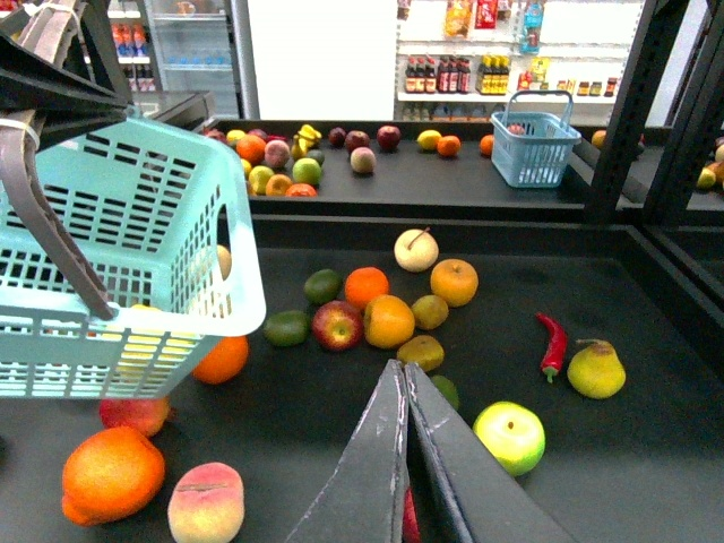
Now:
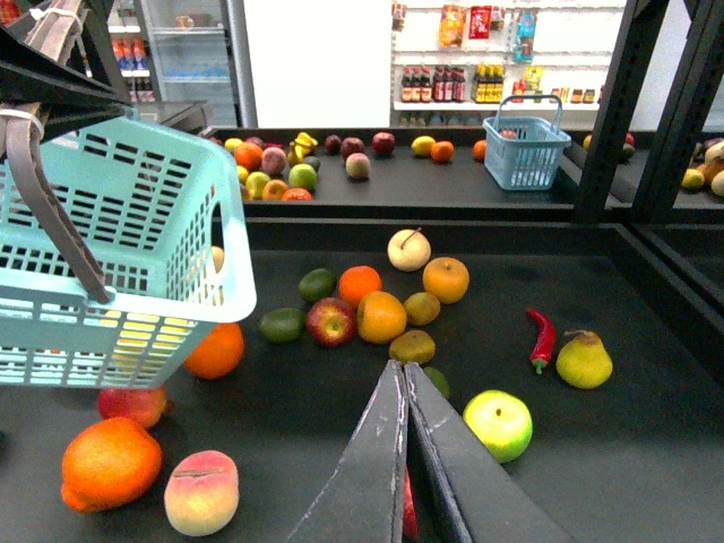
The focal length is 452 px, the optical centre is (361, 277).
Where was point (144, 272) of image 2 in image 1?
[147, 274]
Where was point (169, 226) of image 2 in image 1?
[172, 228]
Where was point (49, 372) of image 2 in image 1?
[51, 385]
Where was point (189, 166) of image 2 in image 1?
[193, 166]
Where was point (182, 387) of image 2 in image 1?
[186, 393]
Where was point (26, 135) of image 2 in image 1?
[20, 146]
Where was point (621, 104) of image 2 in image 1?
[637, 103]
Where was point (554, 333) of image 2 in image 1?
[566, 339]
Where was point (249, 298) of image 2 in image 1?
[258, 310]
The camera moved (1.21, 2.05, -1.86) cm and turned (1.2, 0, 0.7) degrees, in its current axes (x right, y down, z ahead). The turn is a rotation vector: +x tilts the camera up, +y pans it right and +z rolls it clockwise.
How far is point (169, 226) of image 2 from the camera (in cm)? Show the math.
In image 1: (172, 228)
Lens distortion: small
With the camera's turn undone = (172, 228) rotated by (-1.2, 0, -0.7) degrees = (172, 240)
Disparity in y = 240 − 226 = 14 px
Pixels from centre = 240 − 277 = -37 px
Depth = (focal length × move down − pixels from centre × move ahead) ÷ disparity = (452 × 2.05 − (-37) × (-1.86)) ÷ 14 = (926.6 − 68.82) ÷ 14 = 857.78 ÷ 14 = 61.3 cm
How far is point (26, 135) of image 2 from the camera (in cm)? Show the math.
In image 1: (20, 146)
Lens distortion: small
With the camera's turn undone = (20, 146) rotated by (-1.2, 0, -0.7) degrees = (20, 160)
Disparity in y = 160 − 135 = 25 px
Pixels from centre = 160 − 277 = -117 px
Depth = (focal length × move down − pixels from centre × move ahead) ÷ disparity = (452 × 2.05 − (-117) × (-1.86)) ÷ 25 = (926.6 − 217.62) ÷ 25 = 708.98 ÷ 25 = 28.4 cm
